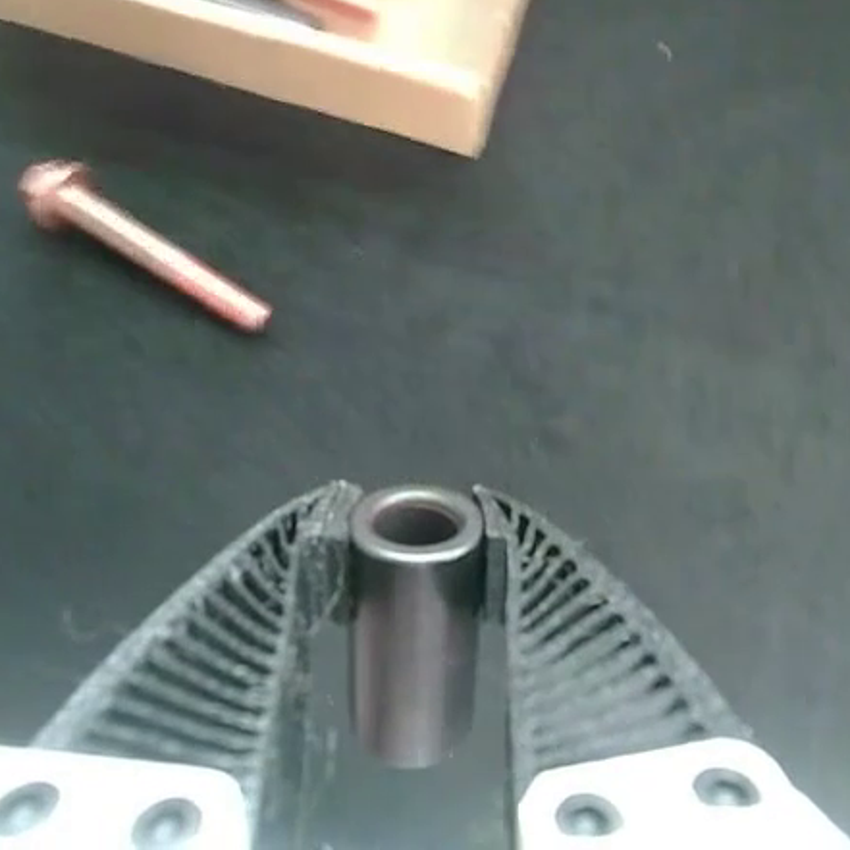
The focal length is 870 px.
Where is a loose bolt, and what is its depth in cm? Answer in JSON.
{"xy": [143, 245], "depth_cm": 24.8}
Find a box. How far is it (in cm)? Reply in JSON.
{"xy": [405, 99], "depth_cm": 23.8}
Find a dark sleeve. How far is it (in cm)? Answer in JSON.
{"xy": [413, 640], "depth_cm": 12.2}
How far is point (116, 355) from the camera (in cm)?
25.4
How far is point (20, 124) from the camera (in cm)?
26.4
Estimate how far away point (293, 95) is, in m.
0.259
